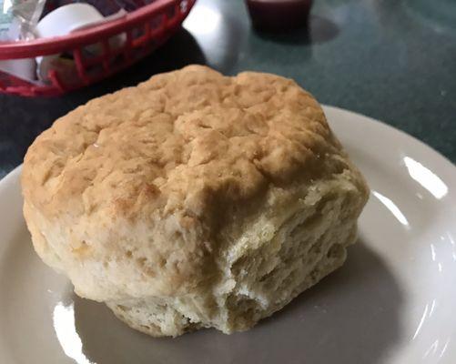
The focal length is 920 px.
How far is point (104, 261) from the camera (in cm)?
23.1
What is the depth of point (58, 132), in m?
0.26
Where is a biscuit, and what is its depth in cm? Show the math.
Location: (194, 199)
Edge pixels: (25, 207), (366, 191)
Apparent span = sqrt((366 - 25)**2 + (207 - 191)**2) = 341 px
True span ~ 9.0 cm
Depth = focal length * true span / apparent span = 920 * 9.0 / 341 = 24.3 cm
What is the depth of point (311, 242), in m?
0.25
